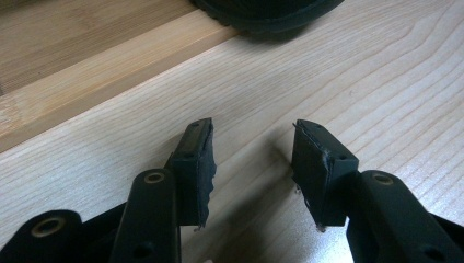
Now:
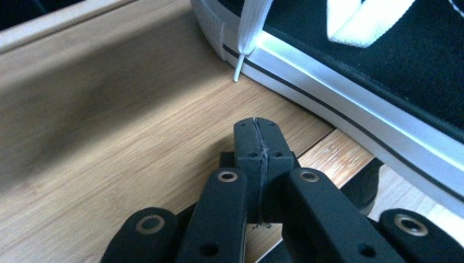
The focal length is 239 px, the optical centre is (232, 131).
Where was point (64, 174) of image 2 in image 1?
out of view
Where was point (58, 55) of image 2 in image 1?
out of view
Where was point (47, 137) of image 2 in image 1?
out of view
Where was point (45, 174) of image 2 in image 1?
out of view
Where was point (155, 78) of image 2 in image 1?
out of view
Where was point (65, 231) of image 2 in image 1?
out of view
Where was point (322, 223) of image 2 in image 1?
on the gripper
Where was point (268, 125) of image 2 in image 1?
on the gripper
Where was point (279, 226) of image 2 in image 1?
on the gripper
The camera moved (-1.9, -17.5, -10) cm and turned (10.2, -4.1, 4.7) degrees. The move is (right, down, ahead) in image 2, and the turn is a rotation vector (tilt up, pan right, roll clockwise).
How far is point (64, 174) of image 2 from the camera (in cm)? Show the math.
Same point in image 1: out of view, so can't triangulate
Depth by eye ≈ 11.3 cm
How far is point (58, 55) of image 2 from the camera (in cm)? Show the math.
Same point in image 1: out of view, so can't triangulate
Depth by eye ≈ 16.2 cm
